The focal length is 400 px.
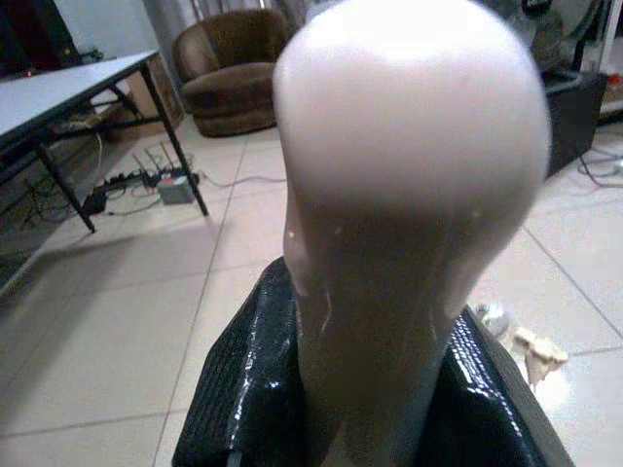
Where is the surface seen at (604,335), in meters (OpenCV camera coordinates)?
(0.631, 0.219, 0.862)

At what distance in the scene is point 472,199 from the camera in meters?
0.058

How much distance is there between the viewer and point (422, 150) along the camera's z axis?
55mm

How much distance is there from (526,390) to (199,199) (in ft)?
5.090

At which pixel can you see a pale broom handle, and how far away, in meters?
(408, 224), 0.058 meters

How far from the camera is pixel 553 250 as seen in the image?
1067 millimetres

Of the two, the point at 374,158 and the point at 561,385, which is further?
the point at 561,385

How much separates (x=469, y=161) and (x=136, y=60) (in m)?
1.347

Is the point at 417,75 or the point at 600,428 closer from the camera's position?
the point at 417,75

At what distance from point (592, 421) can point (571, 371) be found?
0.101 metres

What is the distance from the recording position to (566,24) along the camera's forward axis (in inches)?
45.10

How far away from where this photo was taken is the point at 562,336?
0.879 m

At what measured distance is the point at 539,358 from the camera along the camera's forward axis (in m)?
0.840

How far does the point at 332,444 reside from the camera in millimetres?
60

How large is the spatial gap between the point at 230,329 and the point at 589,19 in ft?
4.842

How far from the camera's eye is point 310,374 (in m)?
0.061

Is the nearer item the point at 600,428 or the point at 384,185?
the point at 384,185

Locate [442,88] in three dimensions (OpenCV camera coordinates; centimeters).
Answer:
(1.8, -2.1, 5.6)
